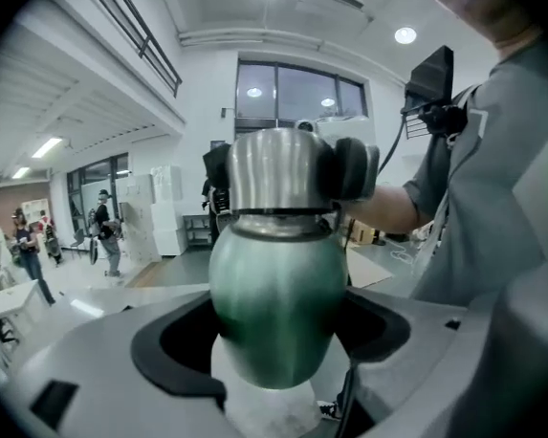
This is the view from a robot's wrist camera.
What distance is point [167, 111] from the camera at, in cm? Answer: approx. 175.3 cm
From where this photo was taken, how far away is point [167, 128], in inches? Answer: approx. 79.5 in
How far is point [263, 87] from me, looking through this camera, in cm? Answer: approx. 267.8 cm
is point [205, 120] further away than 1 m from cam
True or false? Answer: true
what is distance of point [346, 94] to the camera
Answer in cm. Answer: approx. 306.0 cm
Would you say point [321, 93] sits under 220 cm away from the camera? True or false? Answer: false
